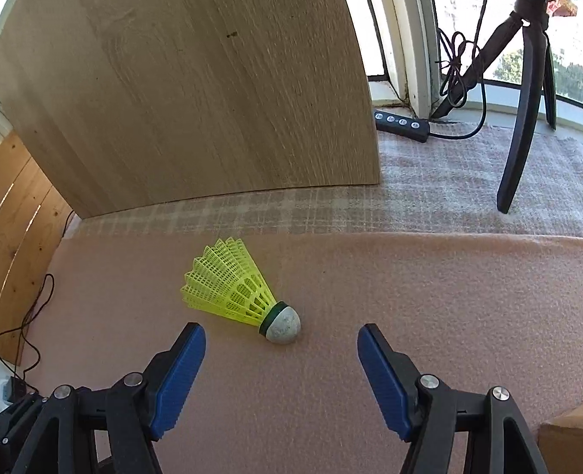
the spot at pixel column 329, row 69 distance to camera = 160mm
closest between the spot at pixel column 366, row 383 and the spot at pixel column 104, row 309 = the spot at pixel column 366, row 383
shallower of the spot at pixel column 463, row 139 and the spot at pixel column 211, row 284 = the spot at pixel column 211, row 284
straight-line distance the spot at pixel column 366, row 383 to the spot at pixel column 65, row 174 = 512mm
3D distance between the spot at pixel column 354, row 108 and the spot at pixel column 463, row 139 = 136mm
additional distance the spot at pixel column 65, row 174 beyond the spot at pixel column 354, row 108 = 144mm
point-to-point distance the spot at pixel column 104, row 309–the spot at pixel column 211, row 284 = 209mm
